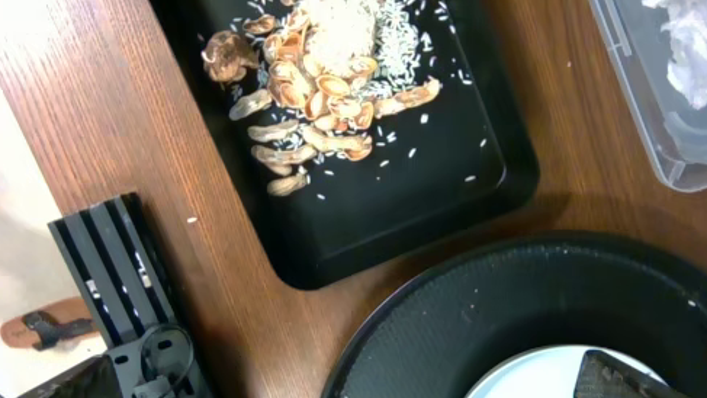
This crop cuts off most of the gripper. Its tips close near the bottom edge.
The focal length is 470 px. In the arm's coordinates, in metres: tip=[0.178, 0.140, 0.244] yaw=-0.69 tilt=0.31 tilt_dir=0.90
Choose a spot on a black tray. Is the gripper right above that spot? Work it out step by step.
Black tray: pixel (330, 236)
Where the gripper would land: (353, 206)
Error right in the picture ~ -0.018 m
Error up in the picture ~ -0.022 m
Picture right, in the arm's axes = (cos(yaw), sin(yaw)) = (cos(-0.69), sin(-0.69)) = (0.771, -0.637)
Picture up, in the arm's axes = (-sin(yaw), cos(yaw)) = (0.637, 0.771)
Move = error right * picture right + error up * picture up = -0.018 * (0.771, -0.637) + (-0.022) * (0.637, 0.771) = (-0.028, -0.005) m
Goal = tip + move = (0.178, 0.140) + (-0.028, -0.005) = (0.150, 0.135) m
Length of the move = sqrt((-0.028)**2 + (-0.005)**2) = 0.028 m
Lined up (within 0.02 m)? 0.028 >= 0.02, so no
